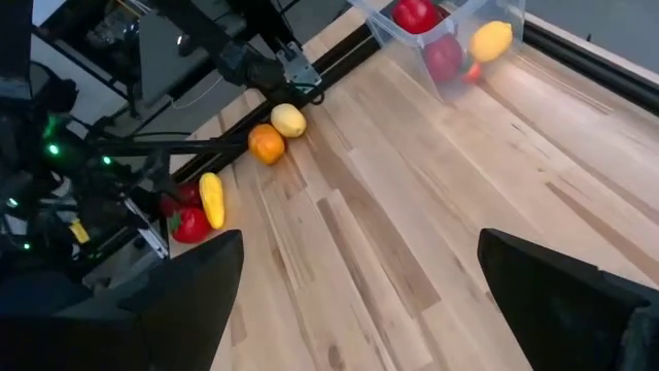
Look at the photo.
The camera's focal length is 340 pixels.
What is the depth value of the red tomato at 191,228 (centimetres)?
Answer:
60.0 centimetres
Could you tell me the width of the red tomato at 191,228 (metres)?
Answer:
0.069 metres
